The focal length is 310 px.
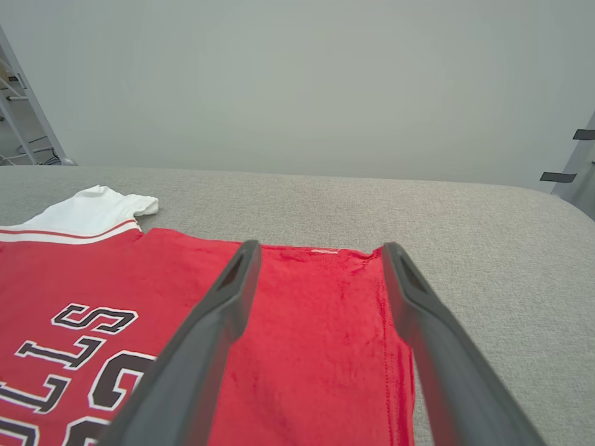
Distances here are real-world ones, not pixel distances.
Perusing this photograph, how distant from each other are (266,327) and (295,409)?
0.064 metres

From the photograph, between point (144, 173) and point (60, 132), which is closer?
point (144, 173)

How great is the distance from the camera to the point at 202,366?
0.215ft

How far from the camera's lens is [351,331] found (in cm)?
23.9

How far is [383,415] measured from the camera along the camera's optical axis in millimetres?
193

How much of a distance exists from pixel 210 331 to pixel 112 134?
82.8 centimetres

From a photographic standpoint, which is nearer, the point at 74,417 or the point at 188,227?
the point at 74,417

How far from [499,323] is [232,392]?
0.717ft

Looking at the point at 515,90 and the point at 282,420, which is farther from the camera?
the point at 515,90

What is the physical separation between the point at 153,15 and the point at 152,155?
0.308m

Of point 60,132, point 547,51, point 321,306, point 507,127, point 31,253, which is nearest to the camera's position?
point 321,306

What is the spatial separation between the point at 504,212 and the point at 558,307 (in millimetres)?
152

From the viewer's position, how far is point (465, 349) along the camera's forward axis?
0.217ft

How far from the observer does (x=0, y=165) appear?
1.446m

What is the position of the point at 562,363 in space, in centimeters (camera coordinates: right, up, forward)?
(20.2, -10.8, 21.6)

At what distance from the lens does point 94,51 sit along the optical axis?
0.622 m

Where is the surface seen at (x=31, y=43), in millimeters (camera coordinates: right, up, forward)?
(-564, 381, 635)

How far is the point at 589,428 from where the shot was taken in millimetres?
182

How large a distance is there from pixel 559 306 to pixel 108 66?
83.8cm

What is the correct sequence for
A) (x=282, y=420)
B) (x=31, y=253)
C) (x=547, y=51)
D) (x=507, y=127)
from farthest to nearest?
1. (x=507, y=127)
2. (x=547, y=51)
3. (x=31, y=253)
4. (x=282, y=420)

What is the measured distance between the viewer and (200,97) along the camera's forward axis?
64.0 centimetres

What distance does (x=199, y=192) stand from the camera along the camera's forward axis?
1.375 feet

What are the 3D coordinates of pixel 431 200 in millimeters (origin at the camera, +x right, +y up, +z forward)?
(178, 30, 398)
